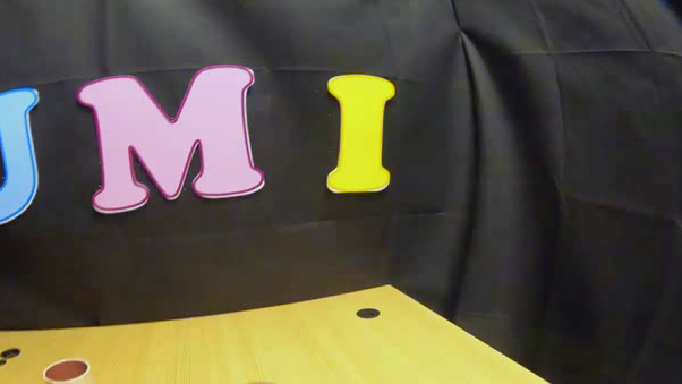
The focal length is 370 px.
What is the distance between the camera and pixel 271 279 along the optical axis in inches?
31.84

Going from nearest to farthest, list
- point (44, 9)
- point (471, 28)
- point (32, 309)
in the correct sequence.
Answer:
point (44, 9)
point (32, 309)
point (471, 28)

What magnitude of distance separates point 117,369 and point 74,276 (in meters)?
0.269

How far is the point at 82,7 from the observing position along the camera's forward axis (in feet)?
1.679

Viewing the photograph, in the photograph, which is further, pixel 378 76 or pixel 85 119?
pixel 378 76

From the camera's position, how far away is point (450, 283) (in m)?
0.970

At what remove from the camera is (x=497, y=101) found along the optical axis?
0.932m

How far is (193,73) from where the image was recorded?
0.646 meters

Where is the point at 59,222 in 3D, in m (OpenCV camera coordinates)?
(-0.552, 0.056, 0.564)

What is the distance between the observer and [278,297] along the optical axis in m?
0.828

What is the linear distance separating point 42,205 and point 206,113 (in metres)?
0.400

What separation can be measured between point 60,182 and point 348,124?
63.0cm

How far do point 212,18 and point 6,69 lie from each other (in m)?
0.440

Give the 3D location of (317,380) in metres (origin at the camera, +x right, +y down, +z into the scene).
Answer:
(-0.015, 0.339, 0.521)

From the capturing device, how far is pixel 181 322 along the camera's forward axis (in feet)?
2.329

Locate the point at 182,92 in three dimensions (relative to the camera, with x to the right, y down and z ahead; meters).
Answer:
(-0.290, -0.231, 0.643)

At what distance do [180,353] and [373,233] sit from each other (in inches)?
21.57

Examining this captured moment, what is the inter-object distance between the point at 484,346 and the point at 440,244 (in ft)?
1.302

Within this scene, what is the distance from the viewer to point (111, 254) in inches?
24.91

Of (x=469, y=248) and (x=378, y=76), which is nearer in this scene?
(x=378, y=76)

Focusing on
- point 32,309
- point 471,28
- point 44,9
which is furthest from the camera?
point 471,28

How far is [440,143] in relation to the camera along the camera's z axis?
0.951 meters

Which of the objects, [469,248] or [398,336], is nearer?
[398,336]
